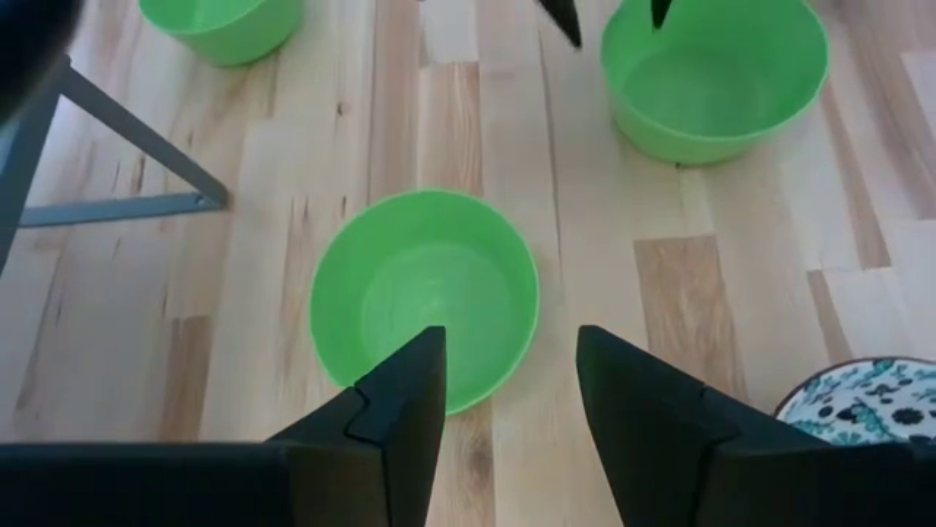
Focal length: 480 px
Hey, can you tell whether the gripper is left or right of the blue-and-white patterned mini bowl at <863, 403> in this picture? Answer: Left
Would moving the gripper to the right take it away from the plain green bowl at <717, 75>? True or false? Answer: False
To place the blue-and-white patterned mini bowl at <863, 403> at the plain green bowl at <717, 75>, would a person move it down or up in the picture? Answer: Up
